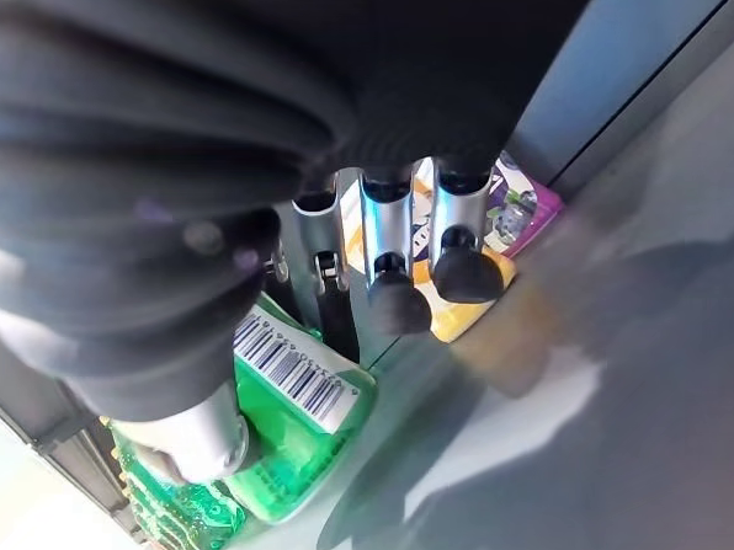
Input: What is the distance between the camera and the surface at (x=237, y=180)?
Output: About 6.1cm
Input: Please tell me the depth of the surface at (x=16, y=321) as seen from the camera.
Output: About 6.2cm
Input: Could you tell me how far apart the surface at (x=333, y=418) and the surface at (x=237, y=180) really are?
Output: About 9.3cm
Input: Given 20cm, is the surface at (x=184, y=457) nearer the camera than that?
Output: Yes
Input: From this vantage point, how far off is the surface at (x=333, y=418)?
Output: About 12.8cm
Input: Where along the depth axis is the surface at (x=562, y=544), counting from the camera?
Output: About 6.4cm
